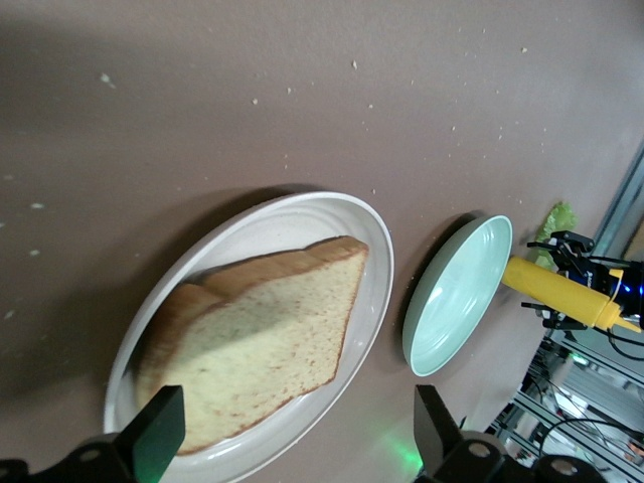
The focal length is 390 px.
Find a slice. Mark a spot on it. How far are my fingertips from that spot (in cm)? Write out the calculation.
Where the fingertips would meet: at (300, 393), depth ≈ 16.4 cm
Slice: at (254, 341), depth ≈ 21.7 cm
Ahead = object depth - fingertip depth = 21.7 - 16.4 = 5.3 cm
Right of the fingertips ≈ -2.9 cm
Down from the fingertips ≈ -0.9 cm
Straight-line distance = √(ahead² + right² + down²) = √(5.3² + (-2.9)² + (-0.9)²) = 6.1 cm
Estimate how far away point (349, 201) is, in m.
0.219
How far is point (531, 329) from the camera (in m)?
1.095
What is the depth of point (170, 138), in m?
0.162
